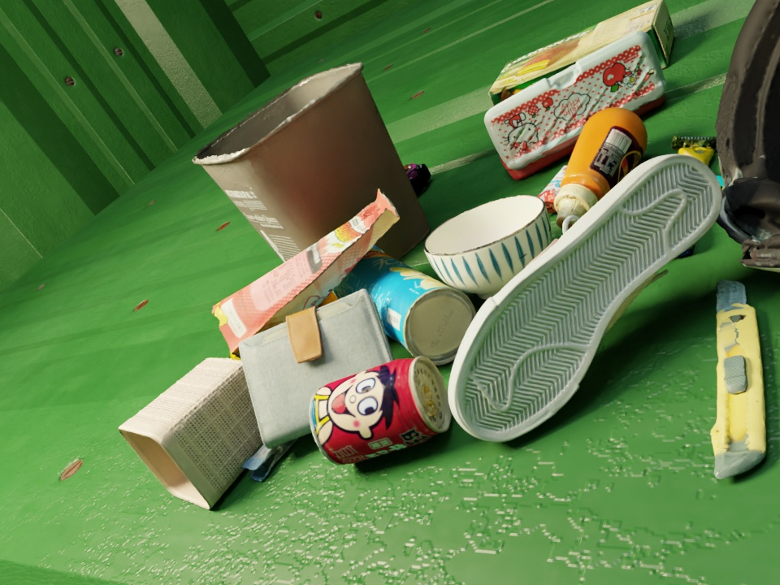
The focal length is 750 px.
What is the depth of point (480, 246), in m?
0.65
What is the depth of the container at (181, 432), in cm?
69.2
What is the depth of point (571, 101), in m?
0.83
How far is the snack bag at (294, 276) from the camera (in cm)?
73.8
